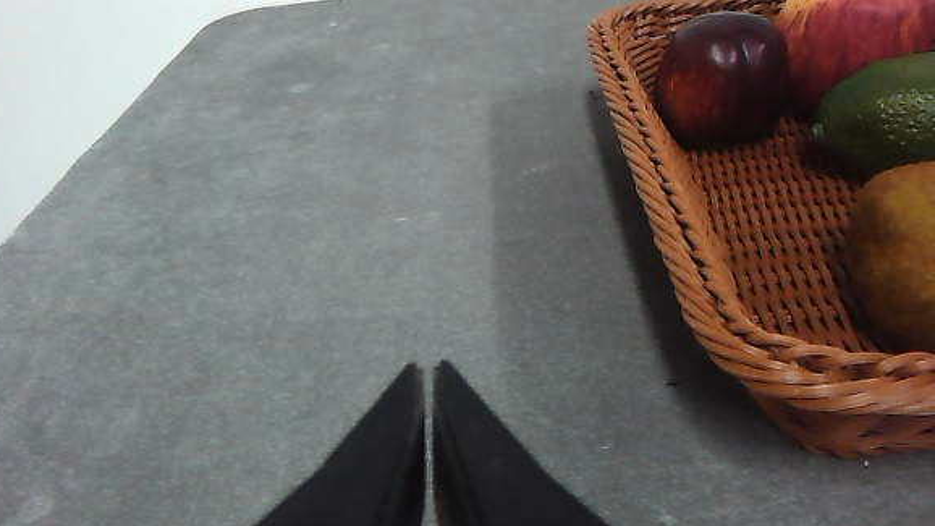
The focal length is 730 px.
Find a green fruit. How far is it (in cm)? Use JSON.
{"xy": [887, 109], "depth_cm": 30.4}
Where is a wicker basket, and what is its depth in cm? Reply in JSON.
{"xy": [707, 256], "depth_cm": 23.4}
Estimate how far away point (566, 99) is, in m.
0.464
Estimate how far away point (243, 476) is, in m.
0.254
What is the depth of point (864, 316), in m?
0.265
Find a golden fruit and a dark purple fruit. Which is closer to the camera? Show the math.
Golden fruit: pixel (896, 251), depth ≈ 24.1 cm
Dark purple fruit: pixel (720, 76), depth ≈ 34.0 cm
Comparison: 24.1 < 34.0
Closer to the camera: golden fruit
